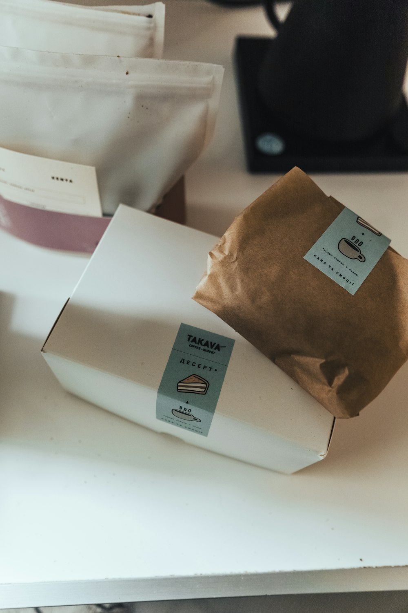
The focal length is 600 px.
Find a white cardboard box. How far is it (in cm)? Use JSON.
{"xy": [143, 343], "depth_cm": 37.9}
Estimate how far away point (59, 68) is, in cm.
37.0
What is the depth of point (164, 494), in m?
0.407
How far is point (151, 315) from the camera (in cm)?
39.0
